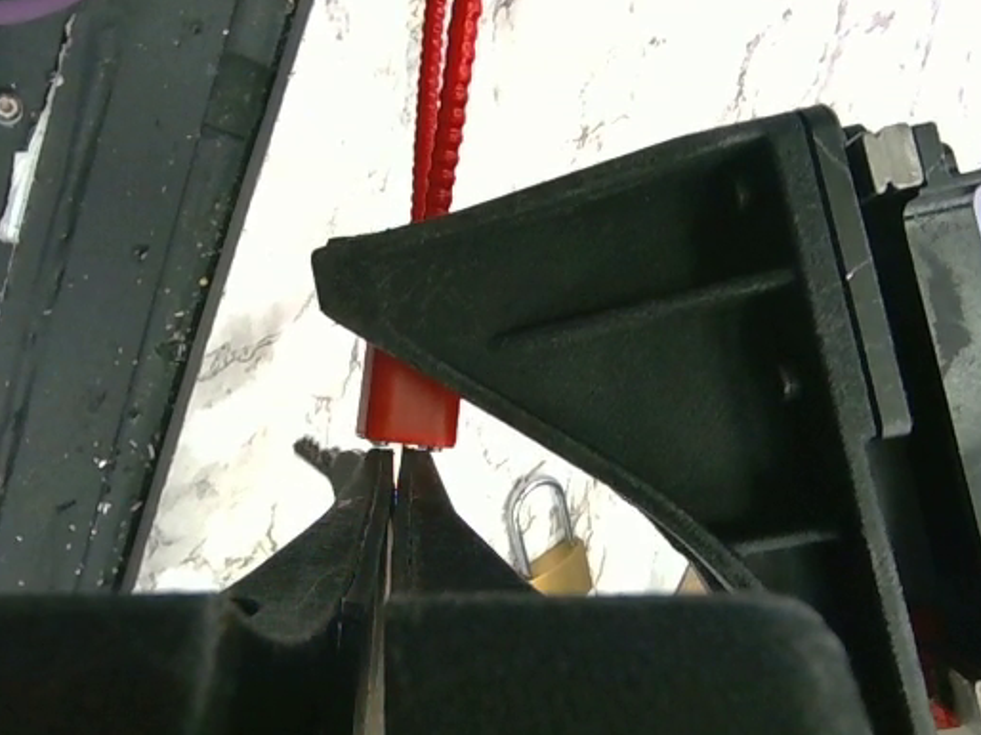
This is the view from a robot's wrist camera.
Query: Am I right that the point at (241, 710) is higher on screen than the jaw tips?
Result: No.
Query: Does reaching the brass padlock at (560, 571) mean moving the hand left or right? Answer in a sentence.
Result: To reach the brass padlock at (560, 571), the hand has to go right.
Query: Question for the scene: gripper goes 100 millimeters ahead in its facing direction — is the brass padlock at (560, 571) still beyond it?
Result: Yes
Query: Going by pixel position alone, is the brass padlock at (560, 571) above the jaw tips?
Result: No.
